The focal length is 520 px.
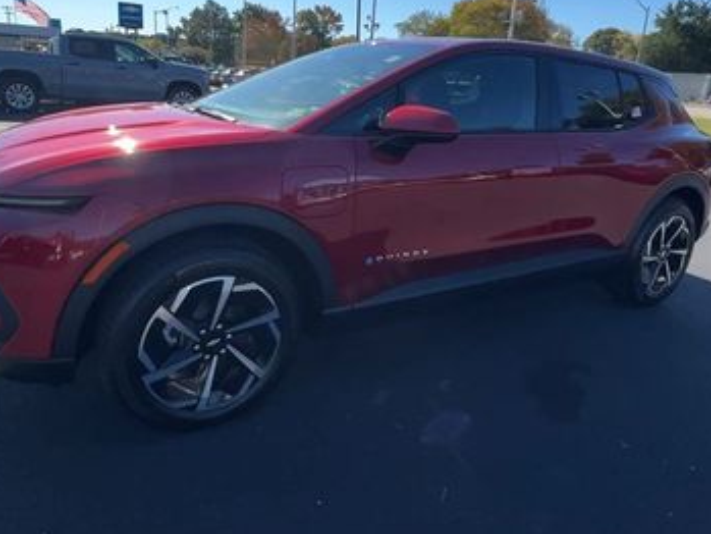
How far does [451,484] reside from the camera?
223 centimetres

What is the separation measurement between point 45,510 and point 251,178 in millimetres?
1403

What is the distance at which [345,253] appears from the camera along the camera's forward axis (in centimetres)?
241

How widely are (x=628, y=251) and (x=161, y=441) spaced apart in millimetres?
3082

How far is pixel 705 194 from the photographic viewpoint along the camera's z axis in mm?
4056

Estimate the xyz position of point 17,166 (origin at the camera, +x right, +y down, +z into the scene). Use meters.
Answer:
(-1.33, -0.40, 1.96)

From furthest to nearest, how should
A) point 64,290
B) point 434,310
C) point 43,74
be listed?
point 43,74, point 434,310, point 64,290

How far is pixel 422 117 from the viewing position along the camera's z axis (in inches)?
85.5

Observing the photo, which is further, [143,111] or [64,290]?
[143,111]

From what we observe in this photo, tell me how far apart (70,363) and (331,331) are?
1110mm

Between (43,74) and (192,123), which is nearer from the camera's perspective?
(192,123)

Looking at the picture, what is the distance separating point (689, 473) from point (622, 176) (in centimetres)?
176

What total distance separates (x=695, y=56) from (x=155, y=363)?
192 feet

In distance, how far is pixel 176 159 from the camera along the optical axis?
201cm

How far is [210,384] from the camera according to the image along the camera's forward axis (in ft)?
7.72

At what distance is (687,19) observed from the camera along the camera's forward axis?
1824 inches

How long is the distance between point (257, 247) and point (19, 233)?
0.90 m

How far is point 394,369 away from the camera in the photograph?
116 inches

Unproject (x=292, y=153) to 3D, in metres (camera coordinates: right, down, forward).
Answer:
(-0.27, -0.49, 2.19)

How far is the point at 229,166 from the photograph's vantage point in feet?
6.81

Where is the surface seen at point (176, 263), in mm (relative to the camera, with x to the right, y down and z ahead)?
(-718, -19, 2069)

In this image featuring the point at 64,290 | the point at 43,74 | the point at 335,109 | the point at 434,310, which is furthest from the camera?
the point at 43,74

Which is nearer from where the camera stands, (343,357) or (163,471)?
(163,471)
